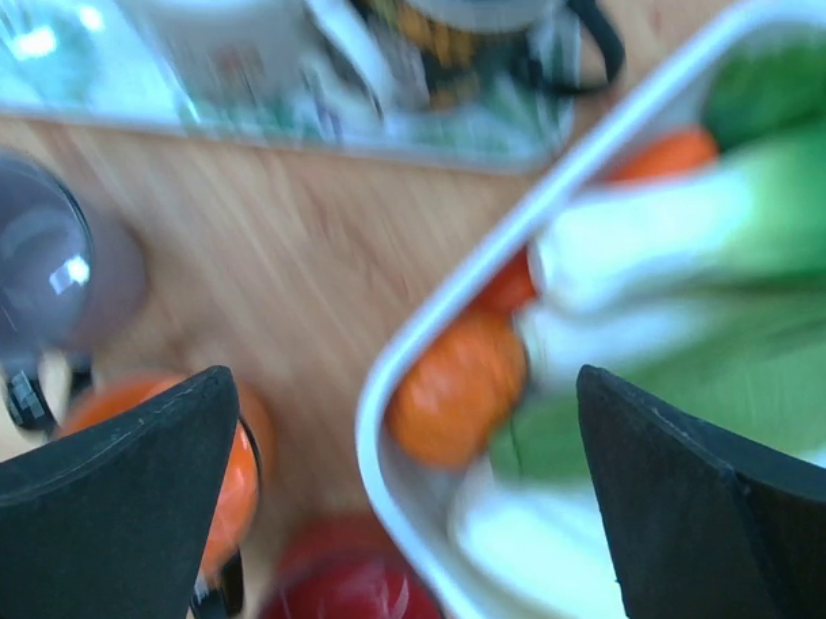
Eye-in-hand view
Query: Would it be wrong to say the gripper is to the left of the handle seen at (554, 88) in the wrist camera image?
Result: no
Query: If you covered the left half of this photo with your hand, would most of the leaf-print tray seen at (22, 52) still be visible?
Result: no
